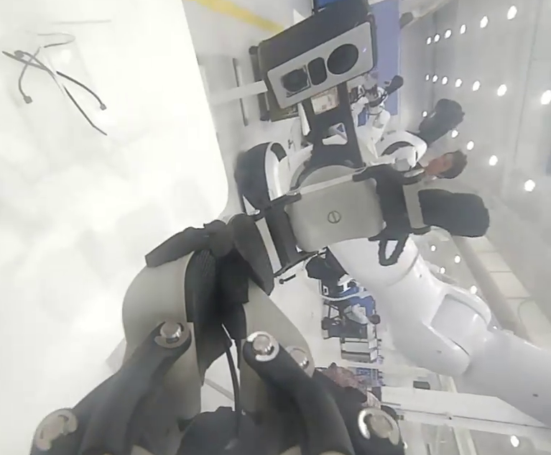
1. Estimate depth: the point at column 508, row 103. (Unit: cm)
605.5
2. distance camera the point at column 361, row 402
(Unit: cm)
8.3
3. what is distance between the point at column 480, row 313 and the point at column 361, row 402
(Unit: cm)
44.8
